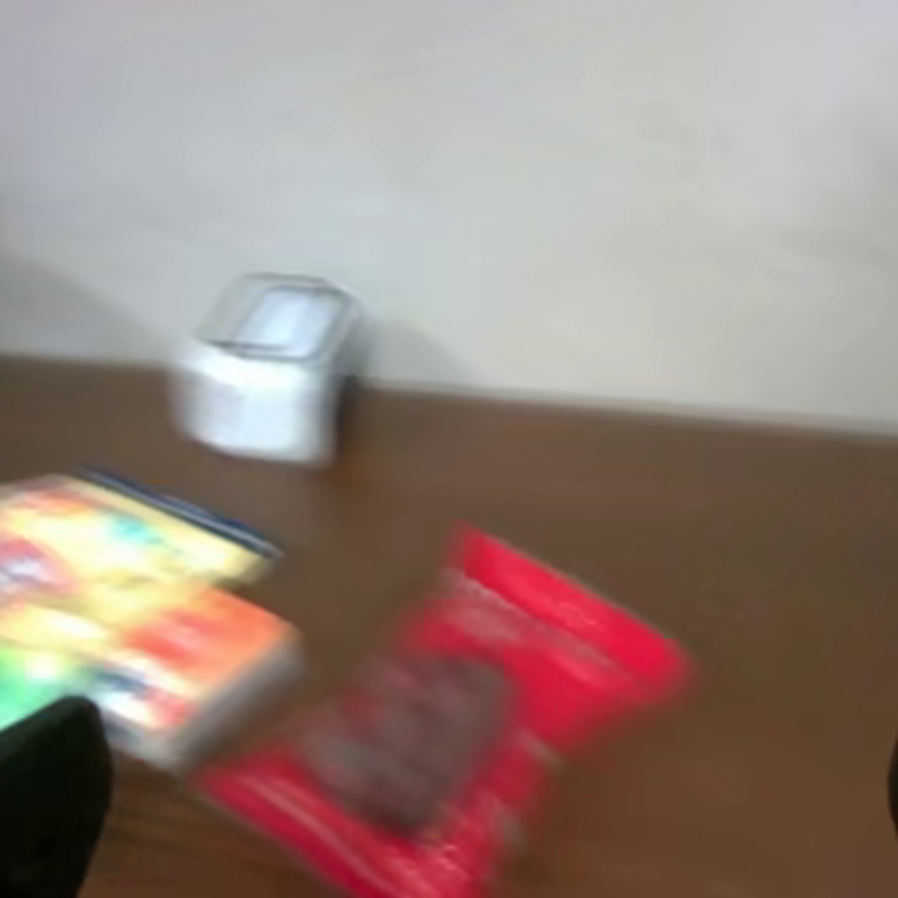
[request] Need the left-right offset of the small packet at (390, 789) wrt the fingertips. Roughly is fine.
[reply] left: 4 centimetres
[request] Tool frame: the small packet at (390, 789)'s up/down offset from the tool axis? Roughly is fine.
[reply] down: 16 centimetres
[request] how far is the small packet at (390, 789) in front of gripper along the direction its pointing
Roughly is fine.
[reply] 14 centimetres
